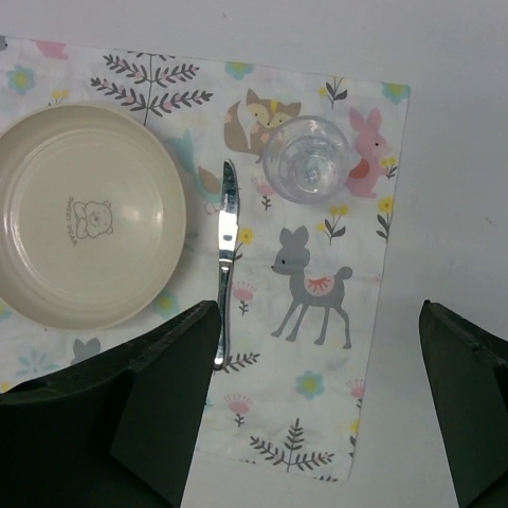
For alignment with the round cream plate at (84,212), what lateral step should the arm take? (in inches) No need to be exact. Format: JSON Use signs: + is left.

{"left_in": 8}

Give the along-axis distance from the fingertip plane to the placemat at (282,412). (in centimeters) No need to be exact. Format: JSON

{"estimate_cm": 5}

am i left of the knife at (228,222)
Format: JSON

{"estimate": false}

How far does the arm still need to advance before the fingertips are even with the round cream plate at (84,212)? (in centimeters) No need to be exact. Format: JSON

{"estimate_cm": 19}

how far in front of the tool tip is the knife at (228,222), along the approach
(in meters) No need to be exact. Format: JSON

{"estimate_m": 0.18}

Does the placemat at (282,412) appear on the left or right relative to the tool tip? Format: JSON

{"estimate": "left"}

